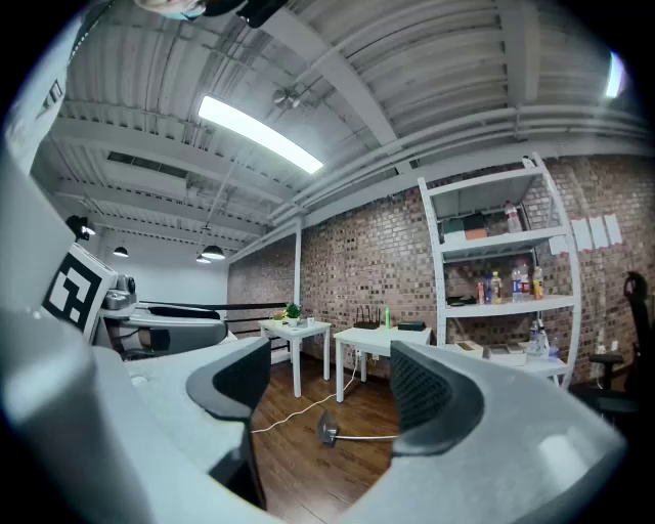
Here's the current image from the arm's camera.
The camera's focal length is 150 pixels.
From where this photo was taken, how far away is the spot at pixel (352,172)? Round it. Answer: It's roughly 7 feet from the lens.
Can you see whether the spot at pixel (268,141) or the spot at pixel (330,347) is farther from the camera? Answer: the spot at pixel (330,347)
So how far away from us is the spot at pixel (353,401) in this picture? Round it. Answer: It's about 4 feet away.
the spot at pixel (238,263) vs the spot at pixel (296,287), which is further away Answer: The spot at pixel (238,263).
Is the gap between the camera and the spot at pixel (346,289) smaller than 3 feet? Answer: No
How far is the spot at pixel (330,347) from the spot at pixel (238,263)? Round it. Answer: Best guess: 16 feet.
